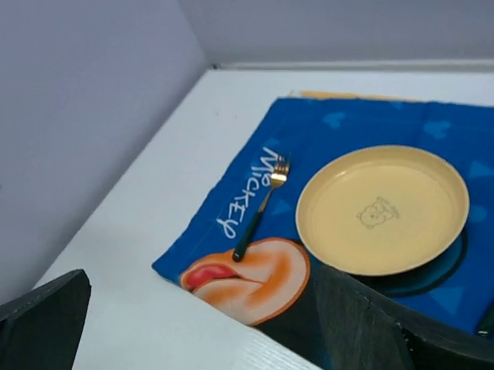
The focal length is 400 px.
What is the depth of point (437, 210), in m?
0.47
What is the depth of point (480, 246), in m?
0.42
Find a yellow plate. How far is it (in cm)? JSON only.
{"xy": [384, 208], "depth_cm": 50.1}
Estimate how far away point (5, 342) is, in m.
0.09
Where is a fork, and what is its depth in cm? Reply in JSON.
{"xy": [281, 167], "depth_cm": 62.3}
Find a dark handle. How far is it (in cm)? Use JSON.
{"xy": [240, 248], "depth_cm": 56.6}
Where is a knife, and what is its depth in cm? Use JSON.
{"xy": [492, 317], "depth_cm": 37.7}
